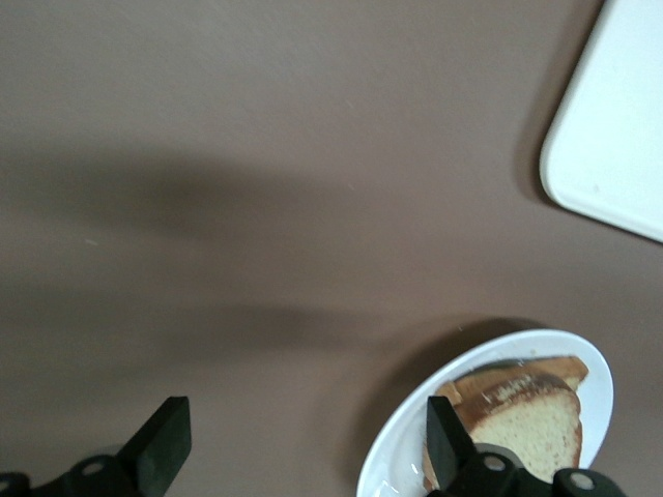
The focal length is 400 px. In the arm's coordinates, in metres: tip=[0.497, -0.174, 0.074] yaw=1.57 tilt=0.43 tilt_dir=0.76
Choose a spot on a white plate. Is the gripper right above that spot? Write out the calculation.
White plate: at (392, 473)
Going straight down, the gripper lands at: (273, 307)
Error right in the image ≈ 0.074 m
Error up in the image ≈ -0.151 m
Image right, in the arm's axes = (cos(yaw), sin(yaw)) = (cos(1.57), sin(1.57)) = (0.001, 1.000)
Image up, in the arm's axes = (-sin(yaw), cos(yaw)) = (-1.000, 0.001)
Move = error right × image right + error up × image up = 0.074 × (0.001, 1.000) + (-0.151) × (-1.000, 0.001) = (0.151, 0.074) m
New position = tip + move = (0.497, -0.174) + (0.151, 0.074) = (0.648, -0.100) m
Distance to move = √(0.151² + 0.074²) = 0.168 m
Lined up (within 0.02 m)? 0.168 ≥ 0.02, so no
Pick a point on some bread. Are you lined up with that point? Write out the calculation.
Bread: at (521, 409)
Going straight down, the gripper lands at: (273, 307)
Error right in the image ≈ 0.141 m
Error up in the image ≈ -0.070 m
Image right, in the arm's axes = (cos(yaw), sin(yaw)) = (cos(1.57), sin(1.57)) = (0.001, 1.000)
Image up, in the arm's axes = (-sin(yaw), cos(yaw)) = (-1.000, 0.001)
Move = error right × image right + error up × image up = 0.141 × (0.001, 1.000) + (-0.070) × (-1.000, 0.001) = (0.070, 0.141) m
New position = tip + move = (0.497, -0.174) + (0.070, 0.141) = (0.567, -0.033) m
Distance to move = √(0.070² + 0.141²) = 0.157 m
Lined up (within 0.02 m)? 0.157 ≥ 0.02, so no
